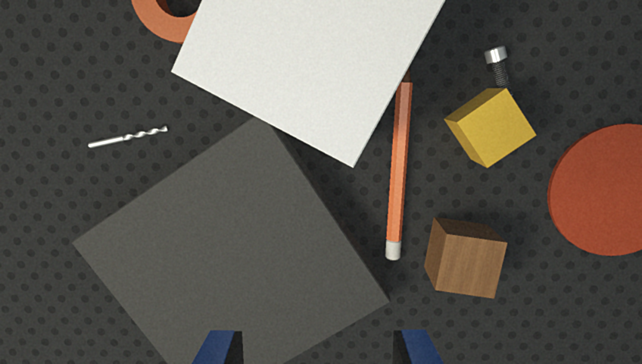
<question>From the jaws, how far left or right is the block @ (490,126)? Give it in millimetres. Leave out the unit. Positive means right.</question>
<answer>101</answer>
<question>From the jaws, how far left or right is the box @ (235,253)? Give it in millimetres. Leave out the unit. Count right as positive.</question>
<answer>-55</answer>
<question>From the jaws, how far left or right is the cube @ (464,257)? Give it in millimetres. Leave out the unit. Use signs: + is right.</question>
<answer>90</answer>
